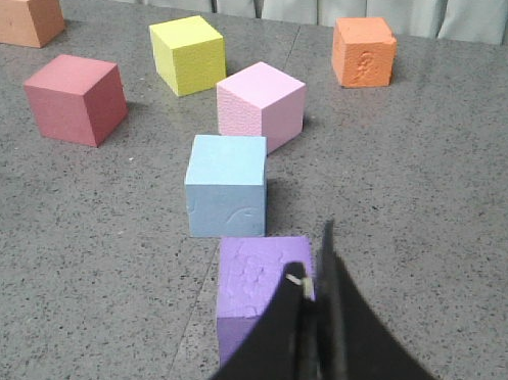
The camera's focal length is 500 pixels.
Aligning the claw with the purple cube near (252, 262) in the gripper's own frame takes 37 millimeters to the left and 100 millimeters down.
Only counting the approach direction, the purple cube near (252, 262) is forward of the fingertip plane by 177 millimeters.
